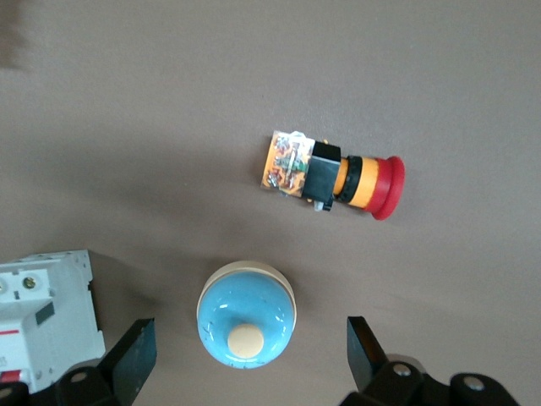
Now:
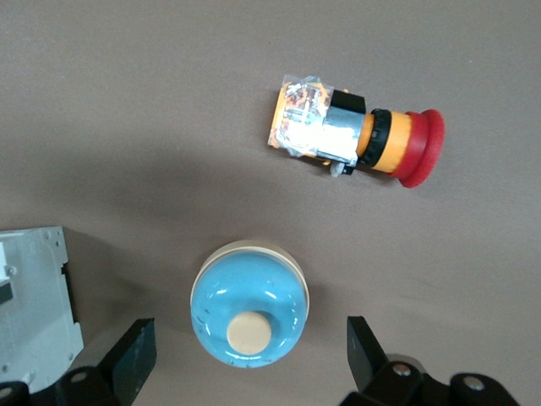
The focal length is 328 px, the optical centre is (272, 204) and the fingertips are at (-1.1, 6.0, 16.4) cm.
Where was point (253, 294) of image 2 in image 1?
[249, 308]
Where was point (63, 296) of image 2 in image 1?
[90, 309]
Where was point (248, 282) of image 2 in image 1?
[245, 298]
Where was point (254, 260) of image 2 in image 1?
[250, 280]
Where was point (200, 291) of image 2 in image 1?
[205, 305]
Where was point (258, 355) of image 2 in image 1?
[253, 358]
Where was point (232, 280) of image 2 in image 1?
[231, 296]
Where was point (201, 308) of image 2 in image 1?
[206, 319]
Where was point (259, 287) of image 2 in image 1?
[253, 302]
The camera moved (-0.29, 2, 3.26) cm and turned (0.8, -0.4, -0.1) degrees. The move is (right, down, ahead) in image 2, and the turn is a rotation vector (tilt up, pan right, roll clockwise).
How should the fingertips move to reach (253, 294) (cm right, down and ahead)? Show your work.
In image 1: (249, 308)
Lens distortion: small
Corrected for the turn = (249, 308) rotated by (-0.8, 0.4, 0.1) degrees = (251, 313)
Disparity in y = 313 - 294 = 19 px
Pixels from centre = 313 - 204 = 109 px
Depth = (focal length · move down - pixels from centre · move ahead) / disparity = (328 · 2 - 109 · 3.26) / 19 = (656 - 355.34) / 19 = 300.66 / 19 = 15.8 cm
Right of the camera = (x - centre x) · depth / focal length = (253 - 272) · 15.8 / 328 = -0.9 cm
Down from the camera = (y - centre y) · depth / focal length = (294 - 204) · 15.8 / 328 = 4.3 cm
From the fingertips = (right, down, depth) - fingertips = (-0.9, 4.3, 15.8) - (-1.1, 6.0, 16.4) = (0.2, -1.7, -0.6) cm
If I closed now, would that point be between the fingertips? maybe
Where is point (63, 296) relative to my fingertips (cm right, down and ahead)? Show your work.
In image 1: (90, 309)
Lens distortion: small
Corrected for the turn = (90, 309) rotated by (-0.8, 0.4, 0.1) degrees = (92, 313)
Disparity in x = 92 - 63 = 29 px
Pixels from centre = 92 - 272 = -180 px
Depth = (focal length · move right - pixels from centre · move ahead) / disparity = (328 · (-0.29) - (-180) · 3.26) / 29 = (-95.12 - (-586.8)) / 29 = 491.68 / 29 = 17.0 cm
Right of the camera = (x - centre x) · depth / focal length = (63 - 272) · 17.0 / 328 = -10.8 cm
Down from the camera = (y - centre y) · depth / focal length = (296 - 204) · 17.0 / 328 = 4.8 cm
From the fingertips = (right, down, depth) - fingertips = (-10.8, 4.8, 17.0) - (-1.1, 6.0, 16.4) = (-9.7, -1.2, 0.6) cm
If I closed now, would that point be between the fingertips? no
